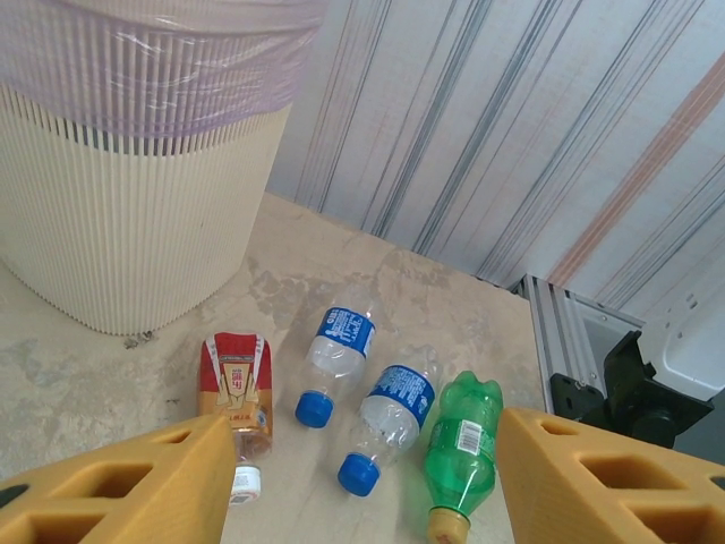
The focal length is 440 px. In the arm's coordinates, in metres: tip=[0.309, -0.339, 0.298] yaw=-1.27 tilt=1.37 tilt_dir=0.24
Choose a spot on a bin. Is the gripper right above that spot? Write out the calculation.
Bin: pixel (136, 215)
Spot straight below the gripper: below the image
Error right in the image ≈ -0.128 m
Error up in the image ≈ 0.211 m
Image right, in the arm's axes = (cos(yaw), sin(yaw)) = (cos(-1.27), sin(-1.27)) = (0.296, -0.955)
Image up, in the arm's axes = (-sin(yaw), cos(yaw)) = (0.955, 0.296)
Move = error right × image right + error up × image up = -0.128 × (0.296, -0.955) + 0.211 × (0.955, 0.296) = (0.164, 0.185) m
Goal = tip + move = (0.309, -0.339) + (0.164, 0.185) = (0.473, -0.154) m
Length of the move = √(0.164² + 0.185²) = 0.247 m
Lined up (within 0.02 m)? 0.247 ≥ 0.02, so no
